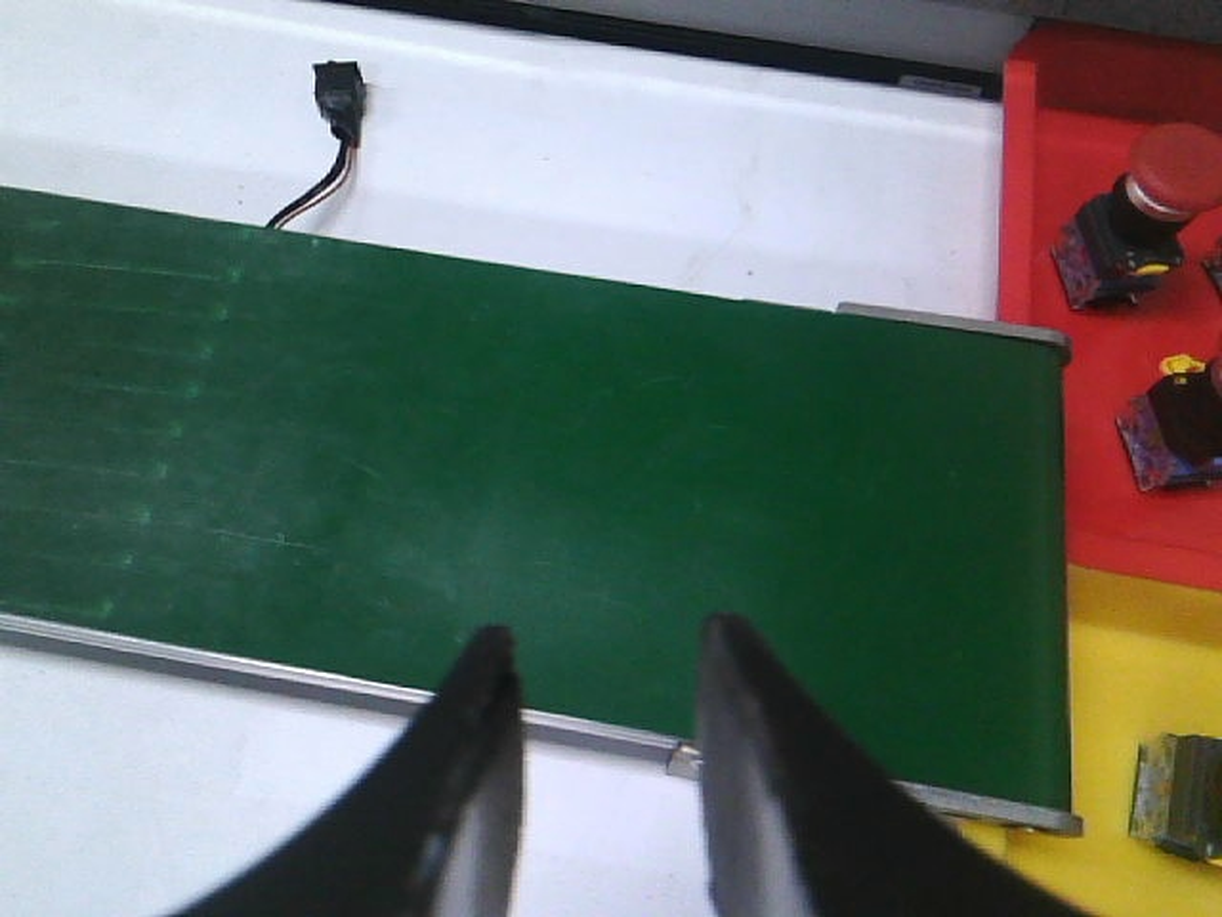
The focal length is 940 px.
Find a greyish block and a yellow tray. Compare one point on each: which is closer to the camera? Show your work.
Greyish block: pixel (1182, 799), depth ≈ 29.3 cm
Yellow tray: pixel (1127, 709), depth ≈ 33.3 cm
Comparison: 29.3 < 33.3
Closer to the camera: greyish block
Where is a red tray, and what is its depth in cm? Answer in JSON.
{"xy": [1041, 308], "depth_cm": 39.7}
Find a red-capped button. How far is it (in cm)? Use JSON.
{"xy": [1144, 201], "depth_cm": 34.1}
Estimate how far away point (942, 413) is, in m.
0.31
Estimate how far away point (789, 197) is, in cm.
42.5
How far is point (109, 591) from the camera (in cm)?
28.1
